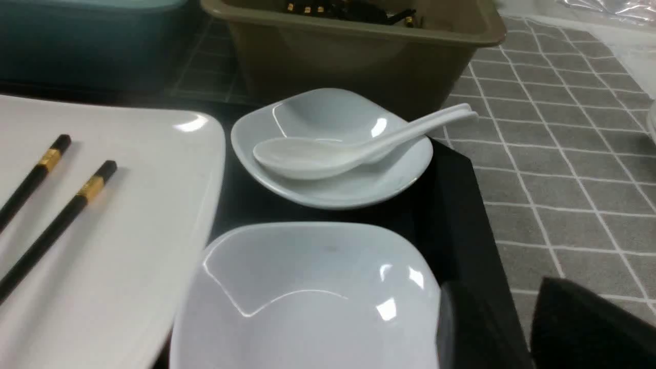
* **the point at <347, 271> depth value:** 256 millimeters.
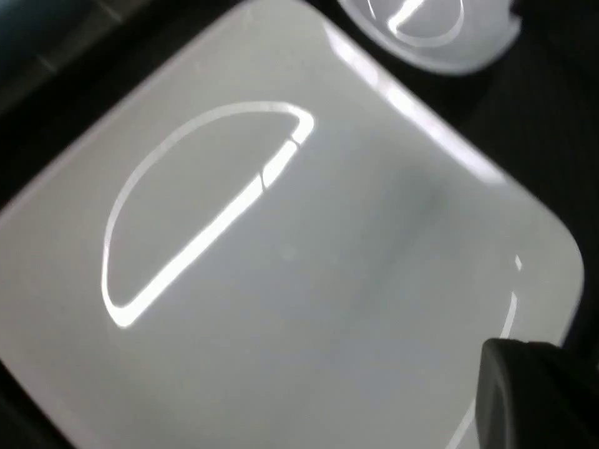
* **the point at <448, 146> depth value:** 318 millimeters.
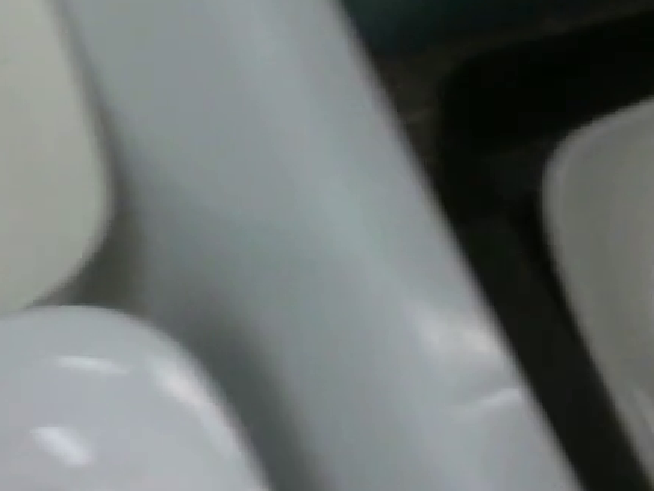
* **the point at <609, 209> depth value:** 454 millimeters.
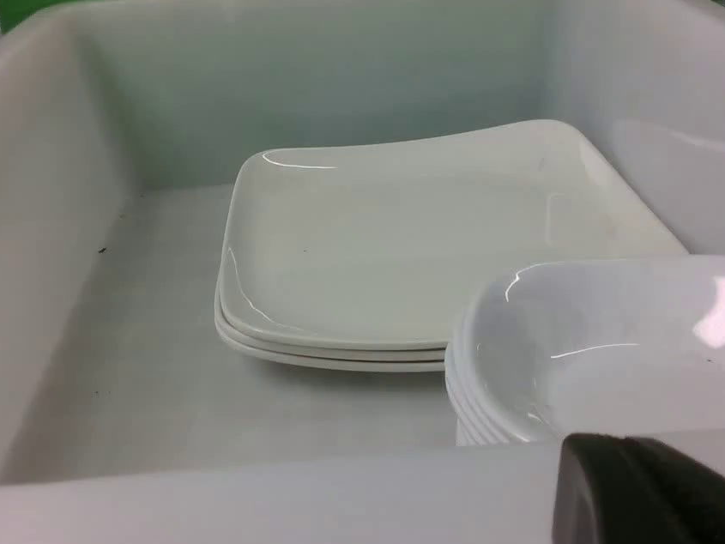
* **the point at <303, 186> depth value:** 505 millimeters.
